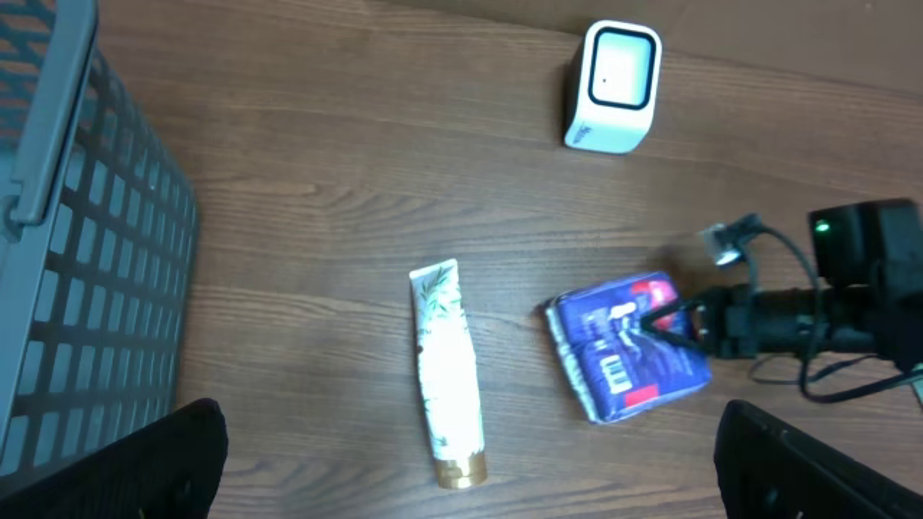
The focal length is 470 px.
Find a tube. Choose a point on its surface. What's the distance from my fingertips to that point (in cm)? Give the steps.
Where the fingertips would meet: at (459, 426), depth: about 9.5 cm
Tube: at (447, 366), depth: about 44.5 cm
Ahead = object depth - fingertip depth = 44.5 - 9.5 = 35.0 cm
Right of the fingertips: about -1.5 cm
Down from the fingertips: about 6.7 cm
Straight-line distance = sqrt(ahead^2 + right^2 + down^2) = sqrt(35.0^2 + (-1.5)^2 + 6.7^2) = 35.7 cm
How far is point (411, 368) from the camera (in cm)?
48.7
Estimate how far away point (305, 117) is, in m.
0.533
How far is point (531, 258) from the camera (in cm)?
53.1
